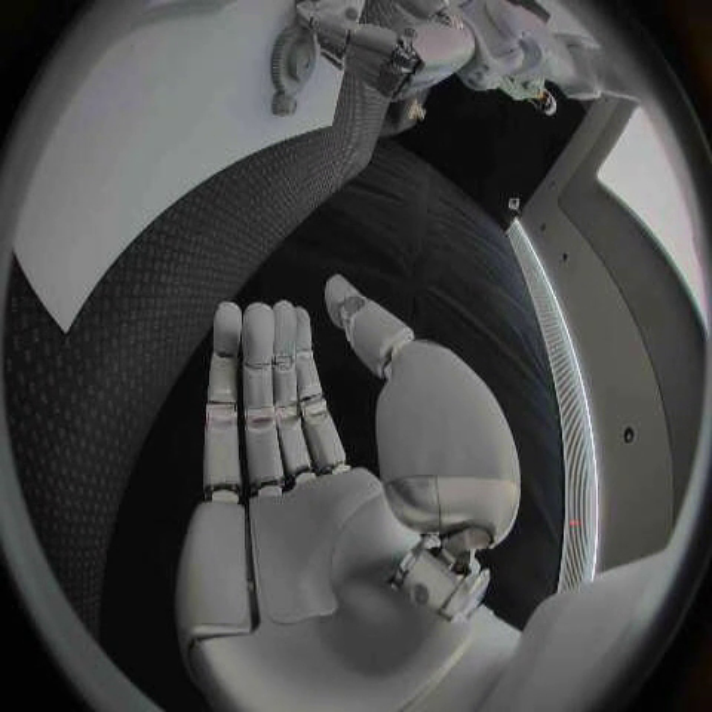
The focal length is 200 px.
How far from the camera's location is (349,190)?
103.4 cm

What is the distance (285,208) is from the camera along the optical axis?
0.871ft

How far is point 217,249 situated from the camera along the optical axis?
6.70 inches

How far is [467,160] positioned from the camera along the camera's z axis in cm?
160.1

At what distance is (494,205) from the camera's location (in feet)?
5.79

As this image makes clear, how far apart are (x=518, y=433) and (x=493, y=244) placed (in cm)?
143.6

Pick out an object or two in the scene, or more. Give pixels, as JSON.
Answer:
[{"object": "board", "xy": [120, 150]}]

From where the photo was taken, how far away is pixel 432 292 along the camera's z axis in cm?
89.9

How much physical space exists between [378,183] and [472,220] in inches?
39.05

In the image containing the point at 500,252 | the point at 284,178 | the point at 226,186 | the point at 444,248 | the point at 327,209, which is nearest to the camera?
the point at 226,186

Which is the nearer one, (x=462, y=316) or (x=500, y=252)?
(x=462, y=316)

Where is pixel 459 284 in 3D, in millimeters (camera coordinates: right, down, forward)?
(613, -323, 1005)

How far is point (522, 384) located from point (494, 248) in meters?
1.12

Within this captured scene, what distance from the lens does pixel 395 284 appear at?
841 millimetres

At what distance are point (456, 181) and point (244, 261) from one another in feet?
8.42

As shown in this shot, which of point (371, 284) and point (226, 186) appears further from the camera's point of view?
point (371, 284)

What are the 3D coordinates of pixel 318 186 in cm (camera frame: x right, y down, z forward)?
(-6.3, -26.1, 32.9)

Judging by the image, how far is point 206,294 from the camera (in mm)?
180
